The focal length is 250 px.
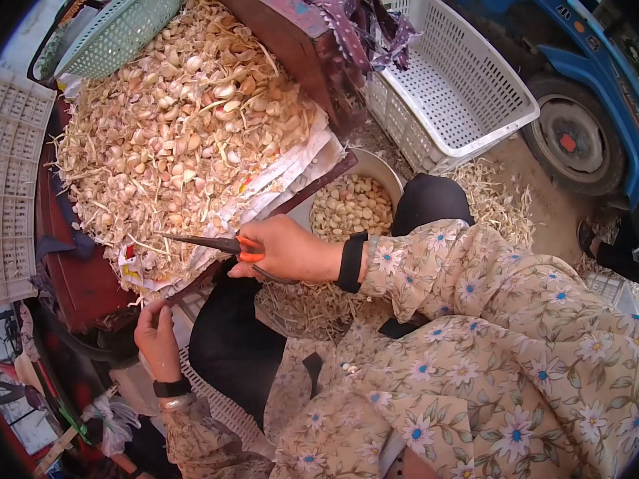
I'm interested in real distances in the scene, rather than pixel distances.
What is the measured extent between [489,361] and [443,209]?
19.0 centimetres

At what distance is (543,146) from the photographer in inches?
22.87

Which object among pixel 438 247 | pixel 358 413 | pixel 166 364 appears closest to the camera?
pixel 358 413

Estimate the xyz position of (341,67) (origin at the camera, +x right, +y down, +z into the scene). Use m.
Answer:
(0.019, -0.158, 0.184)

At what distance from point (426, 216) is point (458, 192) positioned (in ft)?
0.229

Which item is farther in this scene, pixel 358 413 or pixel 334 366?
pixel 334 366

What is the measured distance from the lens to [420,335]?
224mm

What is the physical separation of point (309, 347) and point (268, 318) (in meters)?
0.396

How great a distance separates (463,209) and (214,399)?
18.66 inches

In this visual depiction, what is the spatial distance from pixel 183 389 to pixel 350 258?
1.017 ft

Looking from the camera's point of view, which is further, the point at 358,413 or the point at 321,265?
the point at 321,265

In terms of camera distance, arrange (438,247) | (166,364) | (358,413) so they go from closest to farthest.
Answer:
1. (358,413)
2. (438,247)
3. (166,364)

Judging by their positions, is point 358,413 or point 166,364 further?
point 166,364

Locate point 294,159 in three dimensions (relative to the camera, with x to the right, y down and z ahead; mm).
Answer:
(-38, -117, 347)

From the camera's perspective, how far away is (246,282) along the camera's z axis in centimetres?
59.6

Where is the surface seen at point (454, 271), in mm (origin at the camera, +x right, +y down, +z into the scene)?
(141, 33, 227)

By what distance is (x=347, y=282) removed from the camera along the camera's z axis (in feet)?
0.884

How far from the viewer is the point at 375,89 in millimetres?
581

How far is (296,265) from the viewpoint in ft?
0.854

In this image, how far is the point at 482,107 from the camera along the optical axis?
60.6cm

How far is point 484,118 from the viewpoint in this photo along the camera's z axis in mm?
630

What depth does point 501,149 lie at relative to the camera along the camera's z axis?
26.87 inches

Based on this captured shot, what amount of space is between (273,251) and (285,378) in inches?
10.04
